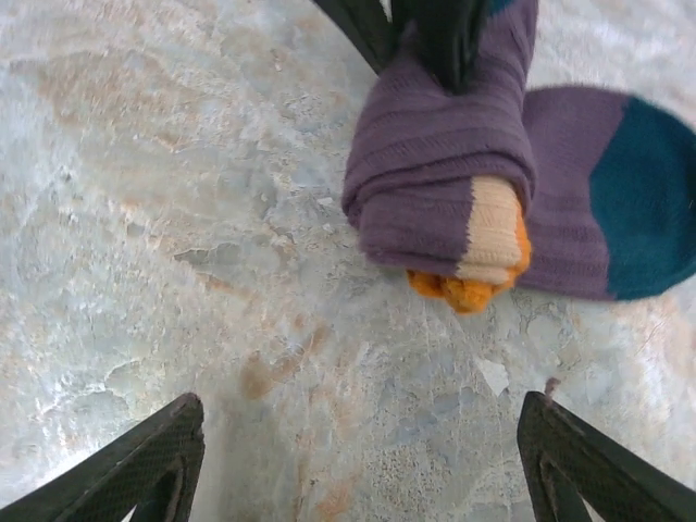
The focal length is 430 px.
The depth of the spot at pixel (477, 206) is 10.4 cm.
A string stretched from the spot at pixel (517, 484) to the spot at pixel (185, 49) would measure 18.4 cm.
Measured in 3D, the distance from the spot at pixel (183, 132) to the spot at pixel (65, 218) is 4.6 cm.
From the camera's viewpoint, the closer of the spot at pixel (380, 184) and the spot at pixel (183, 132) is the spot at pixel (380, 184).
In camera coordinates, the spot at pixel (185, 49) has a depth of 15.7 cm.
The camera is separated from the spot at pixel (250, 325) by 12.6 cm.
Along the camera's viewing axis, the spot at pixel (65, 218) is 12.8 cm out.
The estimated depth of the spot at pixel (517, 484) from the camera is 12.3 cm.
